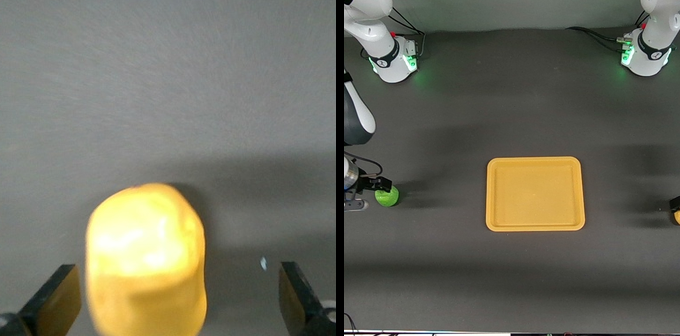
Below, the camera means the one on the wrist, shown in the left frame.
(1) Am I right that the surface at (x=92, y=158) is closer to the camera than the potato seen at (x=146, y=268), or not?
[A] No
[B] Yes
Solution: A
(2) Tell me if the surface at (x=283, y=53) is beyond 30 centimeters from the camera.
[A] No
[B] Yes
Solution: A
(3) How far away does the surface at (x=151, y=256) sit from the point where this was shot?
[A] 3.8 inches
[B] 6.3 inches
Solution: B
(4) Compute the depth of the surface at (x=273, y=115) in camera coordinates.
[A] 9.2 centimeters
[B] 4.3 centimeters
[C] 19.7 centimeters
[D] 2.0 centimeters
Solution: C
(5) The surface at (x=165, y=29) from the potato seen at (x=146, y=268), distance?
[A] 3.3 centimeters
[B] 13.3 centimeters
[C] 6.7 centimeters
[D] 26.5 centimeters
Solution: B
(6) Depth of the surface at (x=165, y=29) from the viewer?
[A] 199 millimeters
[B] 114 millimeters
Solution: A
